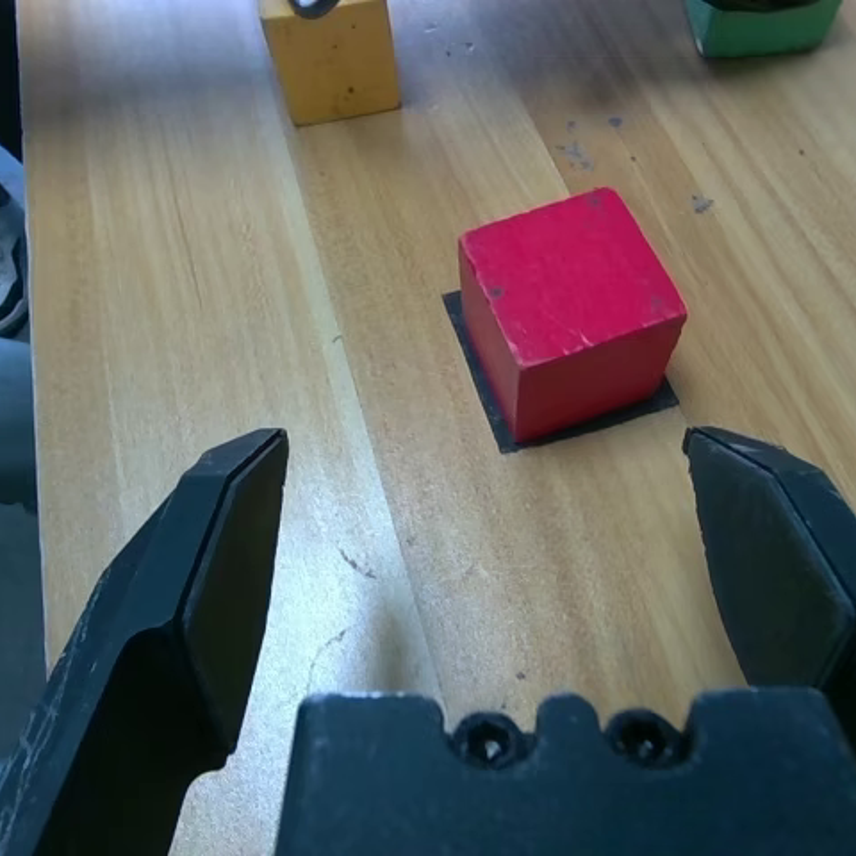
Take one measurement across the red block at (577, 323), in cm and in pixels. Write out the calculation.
Actual size ≈ 5.4 cm
Edges: (536, 209), (610, 412)
Size in pixels = √((610 − 536)² + (412 − 209)²) = 216 px
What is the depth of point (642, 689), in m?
0.156
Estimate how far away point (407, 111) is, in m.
0.242
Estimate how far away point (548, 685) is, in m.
0.158
